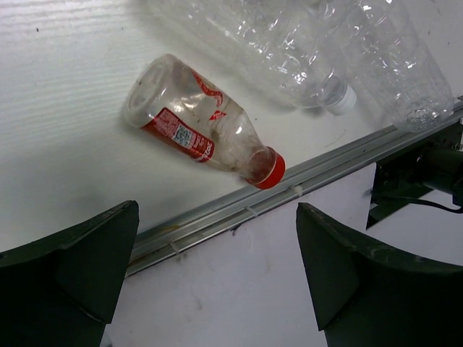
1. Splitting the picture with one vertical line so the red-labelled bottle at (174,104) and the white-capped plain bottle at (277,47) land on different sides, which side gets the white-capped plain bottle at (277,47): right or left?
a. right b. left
a
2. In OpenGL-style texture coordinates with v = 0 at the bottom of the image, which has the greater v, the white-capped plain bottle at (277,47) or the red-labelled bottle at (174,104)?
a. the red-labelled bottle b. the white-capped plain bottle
b
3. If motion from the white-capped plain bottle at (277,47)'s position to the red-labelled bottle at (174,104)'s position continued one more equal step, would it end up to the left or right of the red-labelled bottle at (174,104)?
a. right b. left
b
